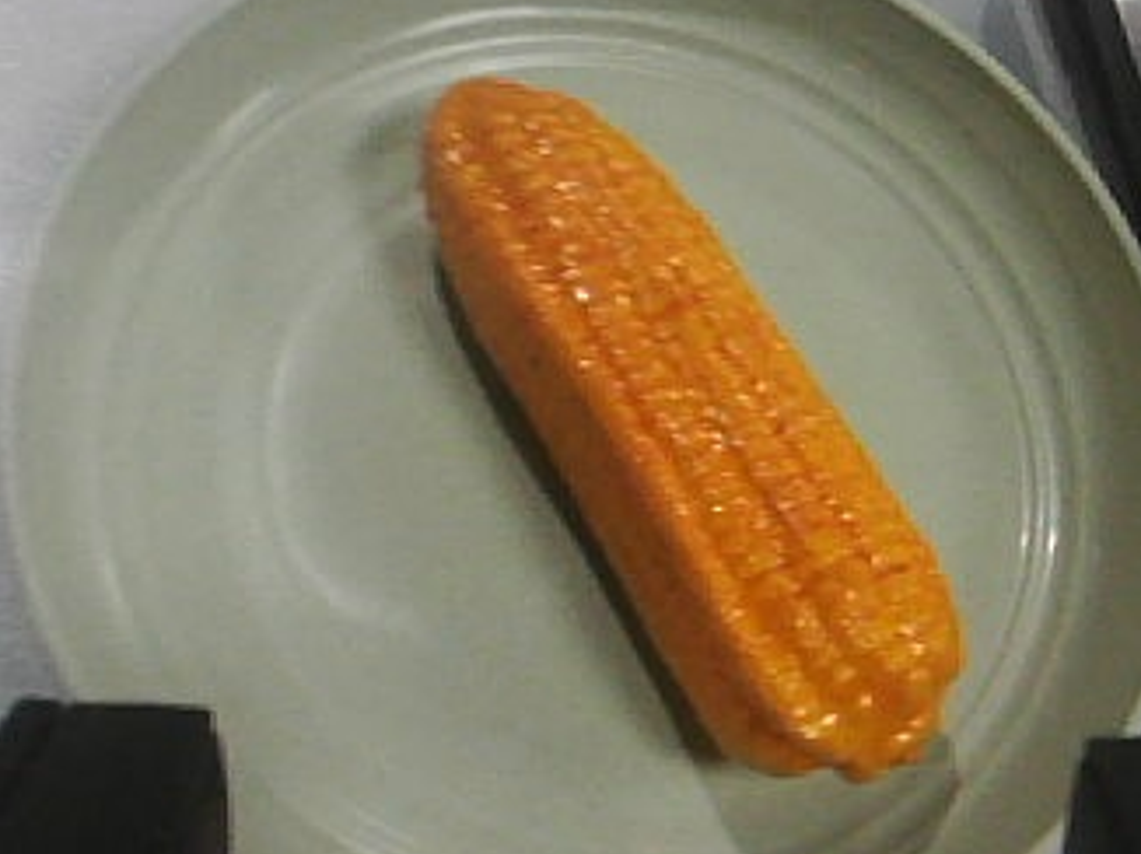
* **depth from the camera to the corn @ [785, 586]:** 25 cm.
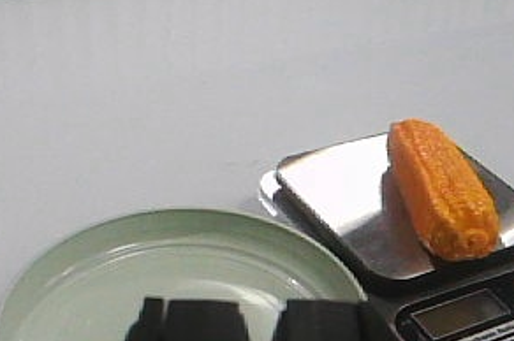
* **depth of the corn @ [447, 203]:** 48 cm.
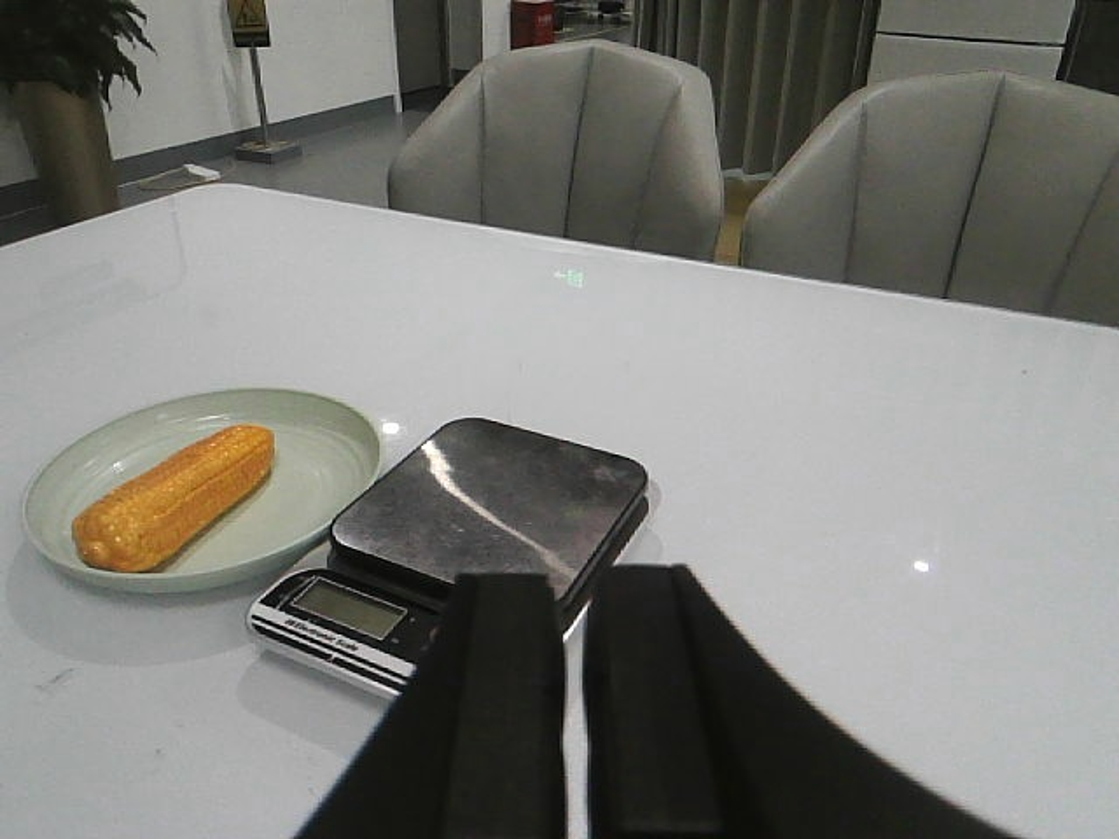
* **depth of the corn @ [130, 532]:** 44 cm.
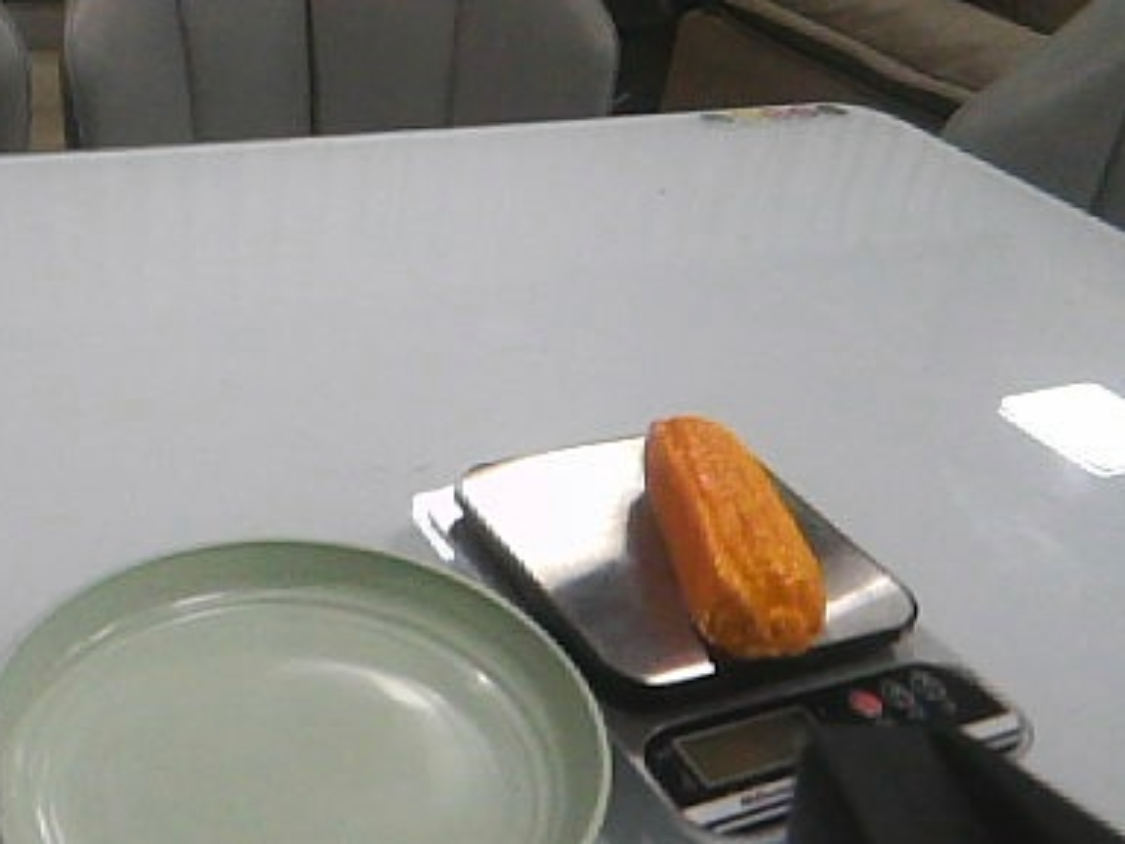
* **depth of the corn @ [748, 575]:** 47 cm.
